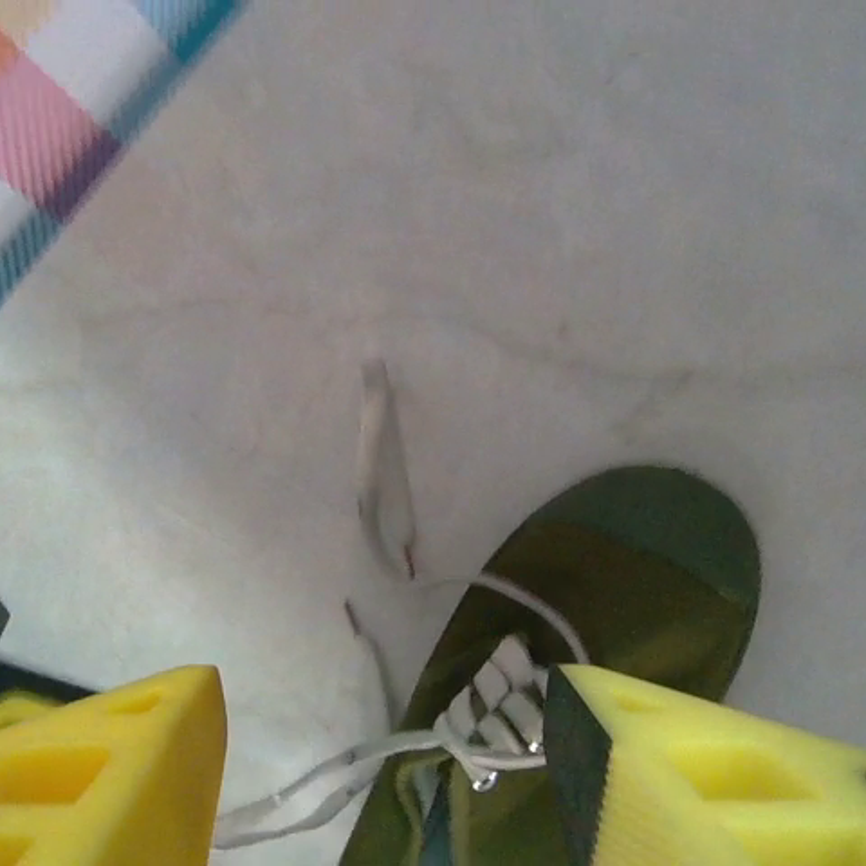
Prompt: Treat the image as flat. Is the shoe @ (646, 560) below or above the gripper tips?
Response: Above.

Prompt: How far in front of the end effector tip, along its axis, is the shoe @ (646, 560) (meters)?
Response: 0.152 meters.

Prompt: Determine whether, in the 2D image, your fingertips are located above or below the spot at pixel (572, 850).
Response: Above.

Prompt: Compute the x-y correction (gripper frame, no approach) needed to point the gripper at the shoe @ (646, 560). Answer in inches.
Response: Right 4.0 inches, down 3.5 inches.

